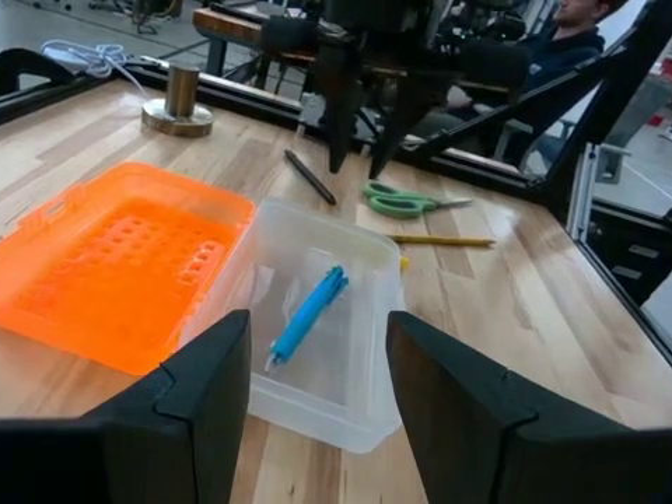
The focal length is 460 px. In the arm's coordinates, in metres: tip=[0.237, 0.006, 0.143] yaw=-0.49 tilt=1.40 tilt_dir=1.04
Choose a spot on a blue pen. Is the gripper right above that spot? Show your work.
Blue pen: pixel (286, 345)
Where the gripper would land: below the image
Offset right in the image ≈ 0.024 m
Offset up in the image ≈ 0.153 m
Image right, in the arm's axes = (cos(yaw), sin(yaw)) = (cos(-0.49), sin(-0.49)) = (0.882, -0.471)
Image up, in the arm's axes = (-sin(yaw), cos(yaw)) = (0.471, 0.882)
Move = offset right · image right + offset up · image up = 0.024 · (0.882, -0.471) + 0.153 · (0.471, 0.882) = (0.093, 0.124) m
New position = tip + move = (0.237, 0.006) + (0.093, 0.124) = (0.330, 0.130) m
Length of the move = √(0.093² + 0.124²) = 0.155 m
Lined up (within 0.02 m)? 0.155 ≥ 0.02, so no
